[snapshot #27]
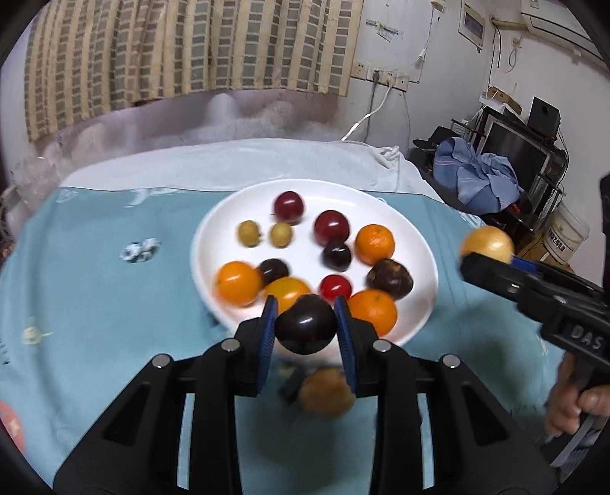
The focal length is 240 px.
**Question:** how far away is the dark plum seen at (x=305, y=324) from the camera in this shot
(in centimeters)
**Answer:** 9.9 centimeters.

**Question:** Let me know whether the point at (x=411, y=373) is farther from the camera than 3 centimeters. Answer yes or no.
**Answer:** Yes.

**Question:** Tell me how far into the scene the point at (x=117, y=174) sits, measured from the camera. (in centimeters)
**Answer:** 35.3 centimeters.

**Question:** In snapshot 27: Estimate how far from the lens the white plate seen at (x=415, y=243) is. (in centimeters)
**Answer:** 26.2 centimeters.

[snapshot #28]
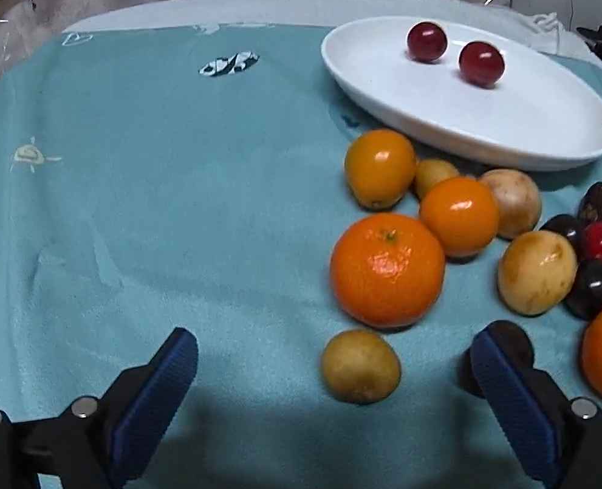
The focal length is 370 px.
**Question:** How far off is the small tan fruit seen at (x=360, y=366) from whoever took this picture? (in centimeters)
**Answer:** 11.7 centimeters.

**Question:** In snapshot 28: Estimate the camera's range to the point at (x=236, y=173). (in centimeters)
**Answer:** 20.8 centimeters.

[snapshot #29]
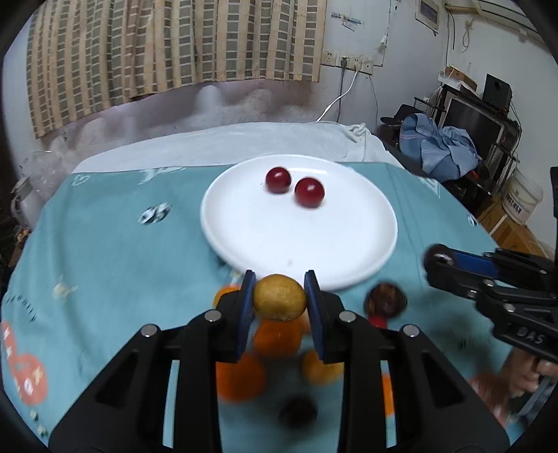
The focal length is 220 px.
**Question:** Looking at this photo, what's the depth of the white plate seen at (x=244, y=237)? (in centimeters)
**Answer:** 25.7 centimeters.

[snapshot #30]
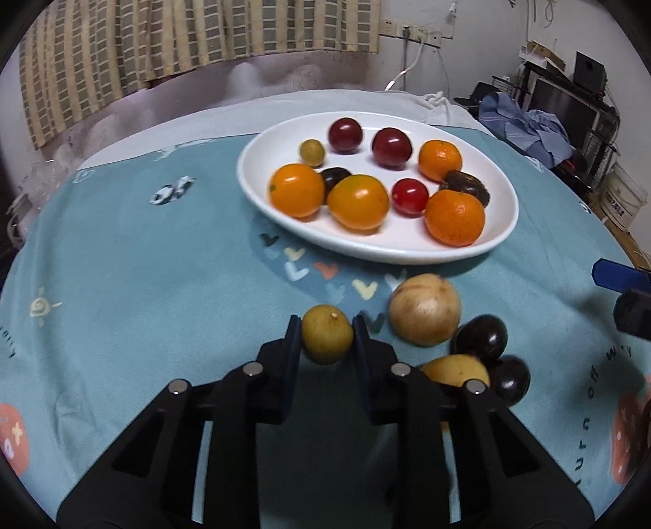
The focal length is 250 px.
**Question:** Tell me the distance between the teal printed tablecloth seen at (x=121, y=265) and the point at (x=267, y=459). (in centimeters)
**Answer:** 17.8 centimeters.

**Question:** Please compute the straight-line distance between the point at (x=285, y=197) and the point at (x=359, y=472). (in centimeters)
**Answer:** 16.1 centimeters.

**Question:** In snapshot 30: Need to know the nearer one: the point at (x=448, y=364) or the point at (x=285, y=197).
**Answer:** The point at (x=448, y=364).

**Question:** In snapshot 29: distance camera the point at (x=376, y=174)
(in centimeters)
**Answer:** 36.0 centimeters.

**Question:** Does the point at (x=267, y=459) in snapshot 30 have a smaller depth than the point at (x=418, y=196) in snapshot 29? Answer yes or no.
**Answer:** Yes.

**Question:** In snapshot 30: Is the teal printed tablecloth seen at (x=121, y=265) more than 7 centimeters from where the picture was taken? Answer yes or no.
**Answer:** Yes.

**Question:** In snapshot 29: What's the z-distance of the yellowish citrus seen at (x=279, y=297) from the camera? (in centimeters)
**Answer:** 10.0 centimeters.

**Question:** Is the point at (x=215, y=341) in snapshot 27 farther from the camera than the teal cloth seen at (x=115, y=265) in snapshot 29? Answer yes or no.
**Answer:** No.

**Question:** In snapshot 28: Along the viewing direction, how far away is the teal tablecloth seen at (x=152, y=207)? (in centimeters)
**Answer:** 19.1 centimeters.

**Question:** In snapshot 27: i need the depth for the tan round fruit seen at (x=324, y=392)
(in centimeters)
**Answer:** 13.2 centimeters.

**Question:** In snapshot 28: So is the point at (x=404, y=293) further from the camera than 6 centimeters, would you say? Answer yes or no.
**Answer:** Yes.

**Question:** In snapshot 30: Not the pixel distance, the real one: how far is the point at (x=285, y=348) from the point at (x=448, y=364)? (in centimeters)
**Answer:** 7.1 centimeters.

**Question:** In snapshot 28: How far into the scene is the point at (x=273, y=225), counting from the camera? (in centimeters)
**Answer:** 18.3 centimeters.

